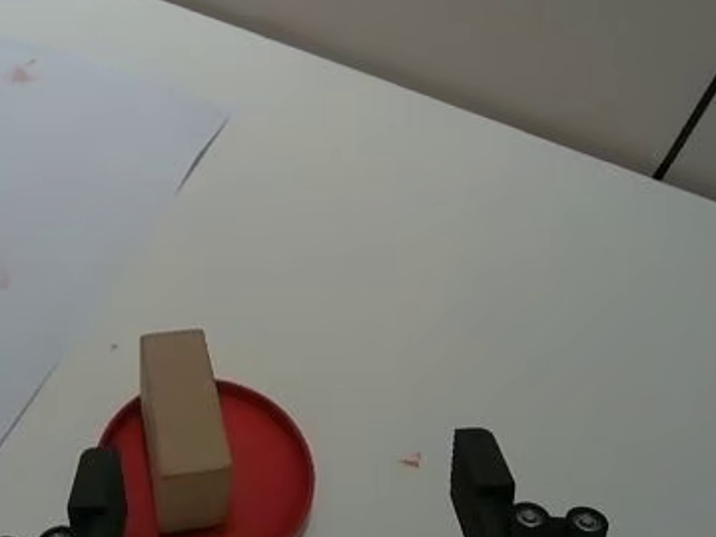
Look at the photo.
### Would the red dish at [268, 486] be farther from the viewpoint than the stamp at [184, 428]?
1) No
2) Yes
2

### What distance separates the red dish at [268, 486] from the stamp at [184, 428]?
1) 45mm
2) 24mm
1

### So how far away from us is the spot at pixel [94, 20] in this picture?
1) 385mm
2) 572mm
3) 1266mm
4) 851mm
1

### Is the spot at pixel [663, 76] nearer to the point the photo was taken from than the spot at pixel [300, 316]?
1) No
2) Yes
1

